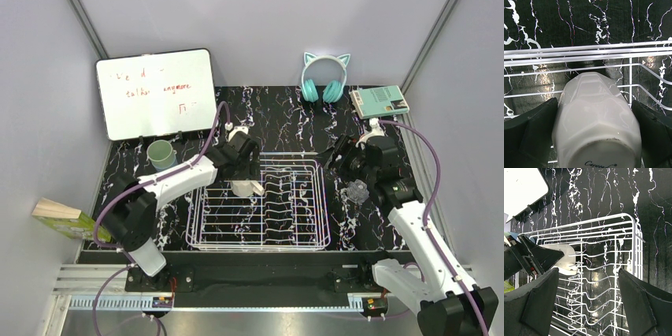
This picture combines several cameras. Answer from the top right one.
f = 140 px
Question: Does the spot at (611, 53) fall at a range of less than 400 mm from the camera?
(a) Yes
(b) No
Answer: (a)

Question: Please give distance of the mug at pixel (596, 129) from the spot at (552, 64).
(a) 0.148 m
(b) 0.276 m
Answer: (a)

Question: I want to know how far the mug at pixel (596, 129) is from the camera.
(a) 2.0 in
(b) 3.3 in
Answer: (b)

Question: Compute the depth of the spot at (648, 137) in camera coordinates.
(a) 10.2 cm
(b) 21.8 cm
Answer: (a)

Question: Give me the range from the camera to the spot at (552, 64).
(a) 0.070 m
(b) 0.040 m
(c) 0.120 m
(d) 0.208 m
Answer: (d)

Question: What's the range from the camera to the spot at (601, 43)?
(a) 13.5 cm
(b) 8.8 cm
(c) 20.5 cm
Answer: (c)

